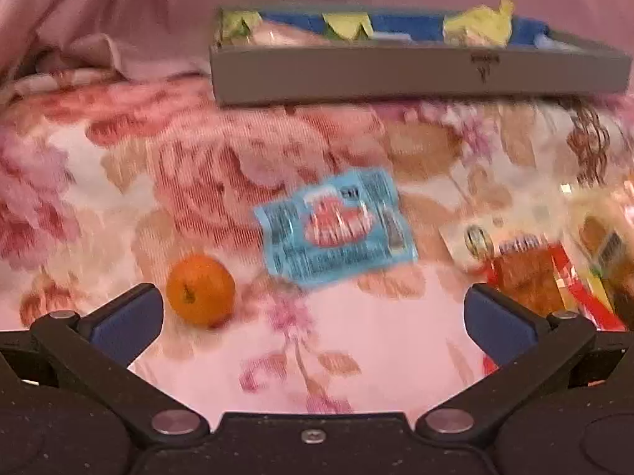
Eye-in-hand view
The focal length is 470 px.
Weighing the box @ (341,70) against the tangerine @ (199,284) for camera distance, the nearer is the tangerine.
